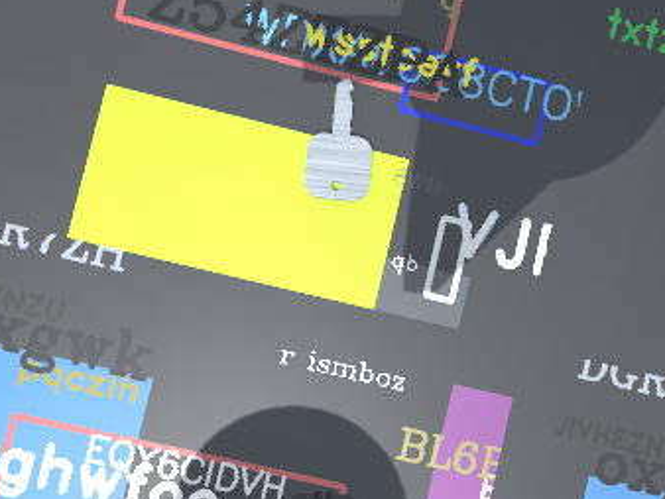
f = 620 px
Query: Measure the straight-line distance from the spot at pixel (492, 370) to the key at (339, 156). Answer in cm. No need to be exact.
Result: 10 centimeters.
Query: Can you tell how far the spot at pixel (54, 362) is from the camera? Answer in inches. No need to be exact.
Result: 9 inches.
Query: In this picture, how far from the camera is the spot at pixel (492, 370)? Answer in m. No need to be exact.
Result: 0.23 meters.
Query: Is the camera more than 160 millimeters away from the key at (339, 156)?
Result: Yes.
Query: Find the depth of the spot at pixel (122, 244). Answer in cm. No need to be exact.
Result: 24 centimeters.
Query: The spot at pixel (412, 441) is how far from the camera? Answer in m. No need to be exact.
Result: 0.23 meters.
